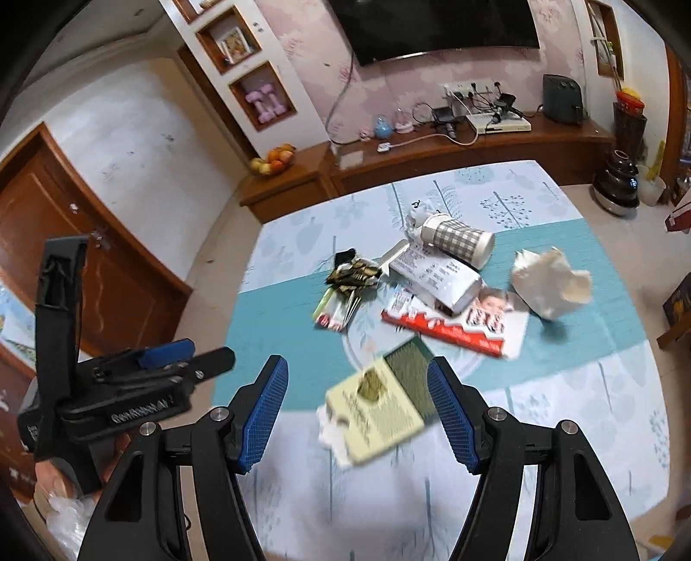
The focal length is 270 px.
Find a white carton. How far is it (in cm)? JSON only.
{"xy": [436, 276], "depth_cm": 32.4}
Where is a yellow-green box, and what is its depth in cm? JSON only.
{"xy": [380, 406], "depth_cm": 26.8}
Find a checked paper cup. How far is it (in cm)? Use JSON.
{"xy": [462, 237], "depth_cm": 31.7}
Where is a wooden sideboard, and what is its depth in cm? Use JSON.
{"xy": [432, 160], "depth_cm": 120.6}
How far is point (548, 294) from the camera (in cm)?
23.9
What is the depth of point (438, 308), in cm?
32.7
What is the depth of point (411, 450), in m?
0.254
